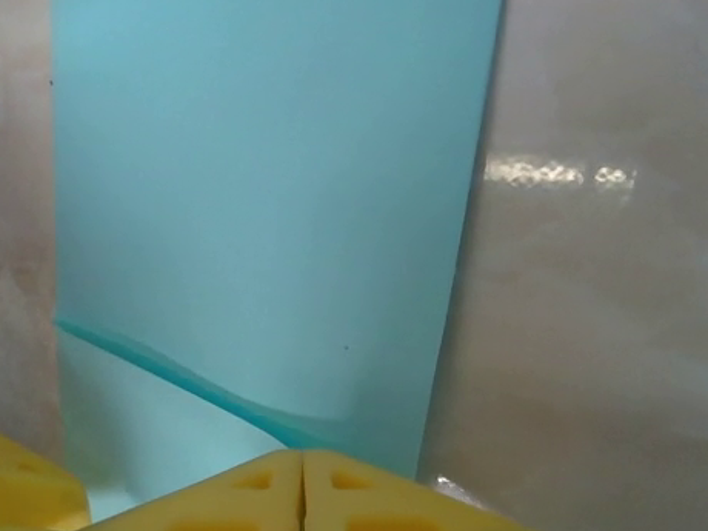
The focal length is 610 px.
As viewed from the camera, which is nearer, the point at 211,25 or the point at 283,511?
the point at 283,511

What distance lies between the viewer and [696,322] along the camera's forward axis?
7.9 cm

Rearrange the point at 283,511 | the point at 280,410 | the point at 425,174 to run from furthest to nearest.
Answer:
the point at 280,410 → the point at 425,174 → the point at 283,511

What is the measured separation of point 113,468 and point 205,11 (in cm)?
10.2

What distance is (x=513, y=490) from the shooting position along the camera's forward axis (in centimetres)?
9.4

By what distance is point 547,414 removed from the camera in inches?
3.52

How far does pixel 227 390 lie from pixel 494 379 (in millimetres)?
52

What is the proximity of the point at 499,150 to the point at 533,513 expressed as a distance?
0.054m

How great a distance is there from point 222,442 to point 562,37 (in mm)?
93

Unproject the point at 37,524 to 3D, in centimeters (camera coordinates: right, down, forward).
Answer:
(-6.6, 5.4, 12.1)

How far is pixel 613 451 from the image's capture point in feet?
0.283

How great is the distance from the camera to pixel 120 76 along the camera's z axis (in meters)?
0.115

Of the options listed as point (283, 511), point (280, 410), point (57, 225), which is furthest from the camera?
point (57, 225)

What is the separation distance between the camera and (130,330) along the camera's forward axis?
0.126m

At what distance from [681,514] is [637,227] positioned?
0.039 metres

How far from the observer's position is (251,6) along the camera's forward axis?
0.099m

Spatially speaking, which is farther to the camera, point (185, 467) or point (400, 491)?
point (185, 467)

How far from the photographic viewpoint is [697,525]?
8.3 cm

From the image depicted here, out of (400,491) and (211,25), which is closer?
(400,491)

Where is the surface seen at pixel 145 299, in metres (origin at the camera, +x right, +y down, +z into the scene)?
(-0.043, 0.007, 0.123)

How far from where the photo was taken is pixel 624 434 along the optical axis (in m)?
0.085

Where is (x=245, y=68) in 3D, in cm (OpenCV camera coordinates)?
(-1.9, -3.4, 10.2)

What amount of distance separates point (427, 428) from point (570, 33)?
6.1 centimetres
